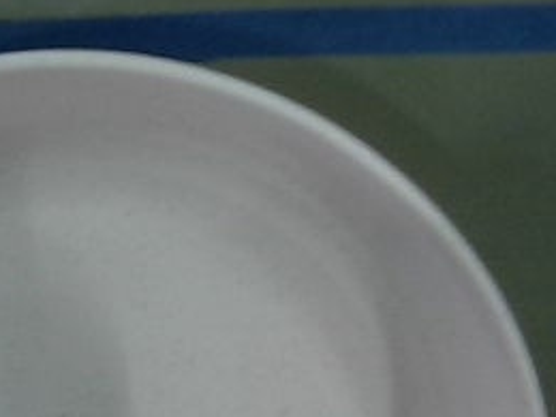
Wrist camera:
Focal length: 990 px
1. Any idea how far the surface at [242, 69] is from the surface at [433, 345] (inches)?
Best guess: 2.8 in.
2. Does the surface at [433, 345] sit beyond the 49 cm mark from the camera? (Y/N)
N
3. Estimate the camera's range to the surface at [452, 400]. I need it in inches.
I'd estimate 8.6 in.
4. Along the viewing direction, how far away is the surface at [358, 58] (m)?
0.212 m.
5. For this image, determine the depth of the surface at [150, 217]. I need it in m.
About 0.216 m from the camera.
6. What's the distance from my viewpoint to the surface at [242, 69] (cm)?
It's about 21.2 cm away.
